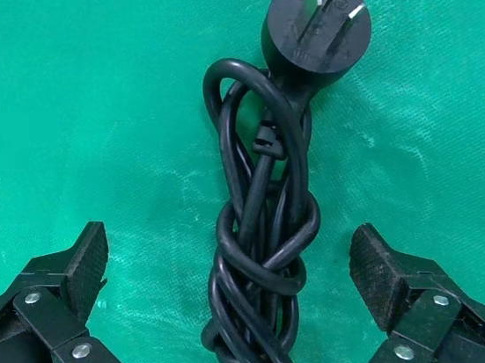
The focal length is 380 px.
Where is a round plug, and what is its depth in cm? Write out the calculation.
Location: (315, 30)
Endpoints: (264, 55), (362, 55)
Size in pixels = 362 − 264 = 98 px
Physical size ≈ 3.1 cm
Depth = focal length × physical size / size in pixels = 380 × 3.1 / 98 = 12.0 cm
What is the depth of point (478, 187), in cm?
15.5
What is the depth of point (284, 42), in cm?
12.0
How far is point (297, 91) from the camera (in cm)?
13.4
